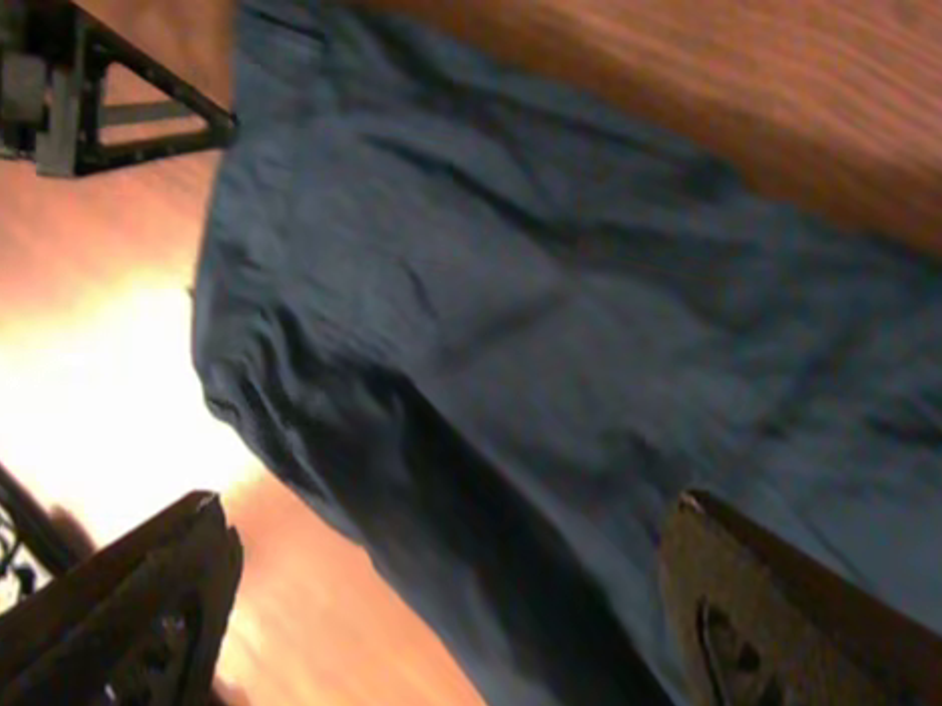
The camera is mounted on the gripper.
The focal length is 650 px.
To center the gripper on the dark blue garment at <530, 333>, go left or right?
Right
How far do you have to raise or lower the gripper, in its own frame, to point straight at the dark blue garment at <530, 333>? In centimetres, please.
5.0 centimeters down
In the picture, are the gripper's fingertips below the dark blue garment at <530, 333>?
Yes
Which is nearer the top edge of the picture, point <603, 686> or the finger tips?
The finger tips
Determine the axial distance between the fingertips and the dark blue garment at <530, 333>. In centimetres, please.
22.4 centimeters
